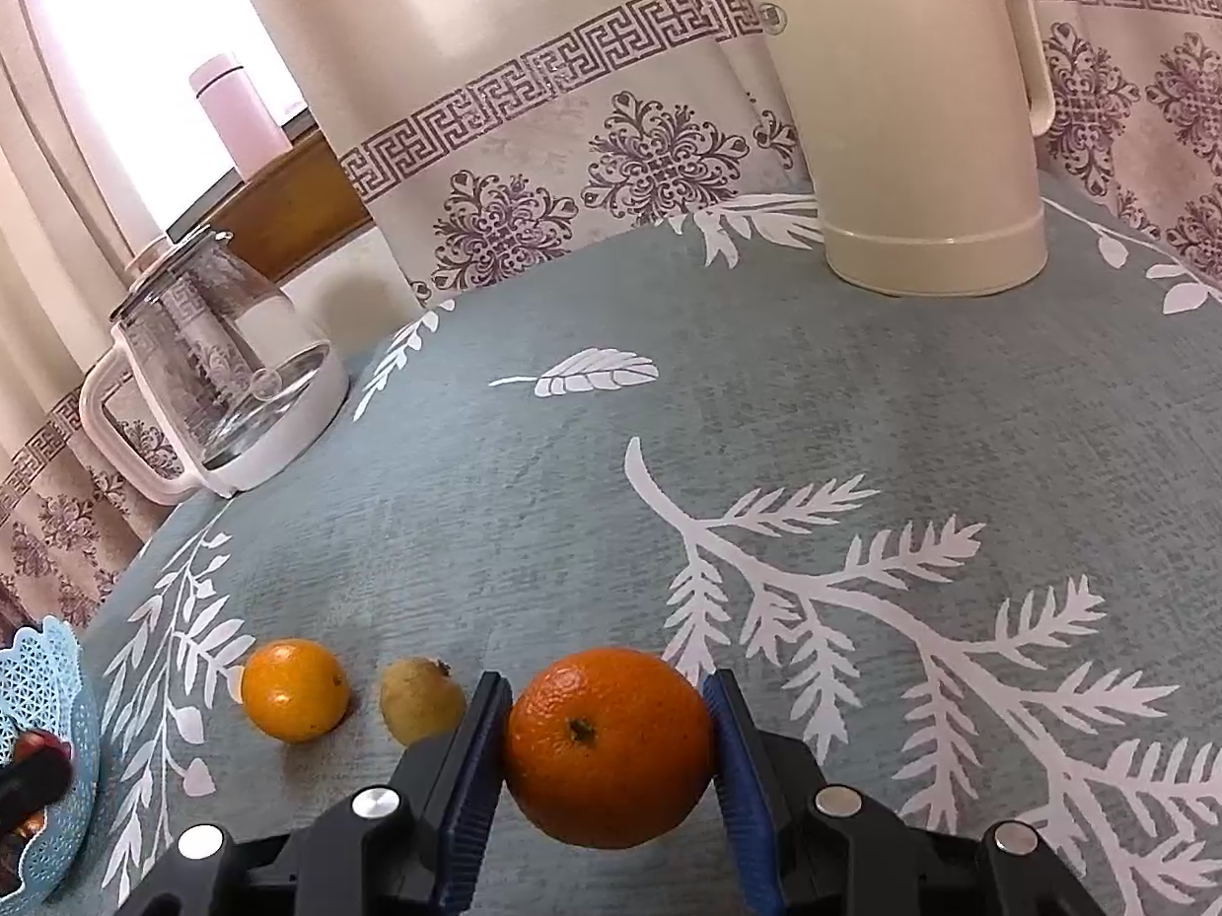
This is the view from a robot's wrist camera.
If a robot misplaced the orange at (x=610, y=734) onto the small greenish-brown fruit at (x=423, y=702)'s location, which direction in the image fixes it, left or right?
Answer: right
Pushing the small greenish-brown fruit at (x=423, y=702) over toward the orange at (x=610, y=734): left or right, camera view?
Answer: right
